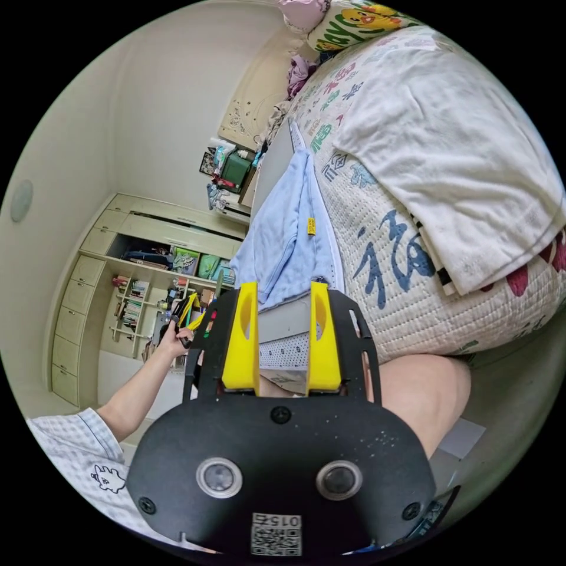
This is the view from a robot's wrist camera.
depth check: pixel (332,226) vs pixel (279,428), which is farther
pixel (332,226)
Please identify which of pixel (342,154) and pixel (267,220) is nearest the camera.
pixel (342,154)
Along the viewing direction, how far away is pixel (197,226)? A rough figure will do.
2.88 meters
